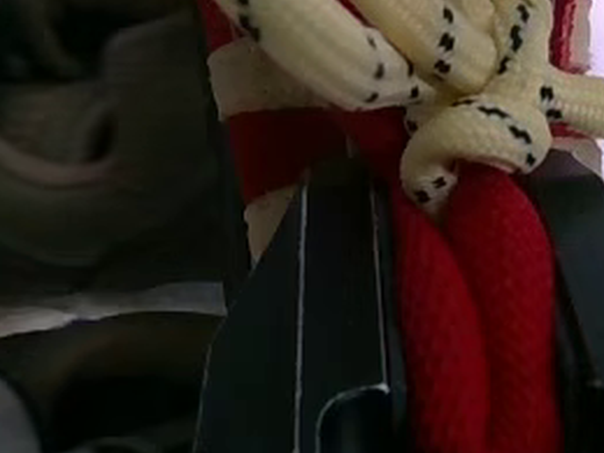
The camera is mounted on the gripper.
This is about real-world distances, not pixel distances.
1. Please determine how far apart pixel [444, 166] and pixel [493, 170] are. Tell me briefly.
4 mm
2. How far away does pixel [493, 170] sit from the point where this was shot? Answer in a sentence.
Its depth is about 73 mm.
3. Depth reading at pixel [412, 152]? Tell me briefly.
Somewhere near 73 mm.
4. What's the depth of pixel [454, 17] in this frame? Answer in a sentence.
Its depth is about 67 mm.
